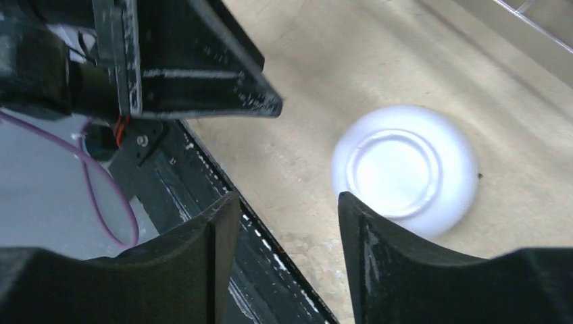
Operator: From where the camera stands, is the spot at 111,178 or the spot at 429,52 closer?
Robot: spot at 429,52
Operator: What's the camera depth reading for the spot at 151,38? Give it in inches. A rough figure will do. Leave out the unit.
Robot: 5
Operator: How far is the spot at 533,69 from where the picture was taken? Give it in inches. A rough figure will do. Leave out the unit.
Robot: 8
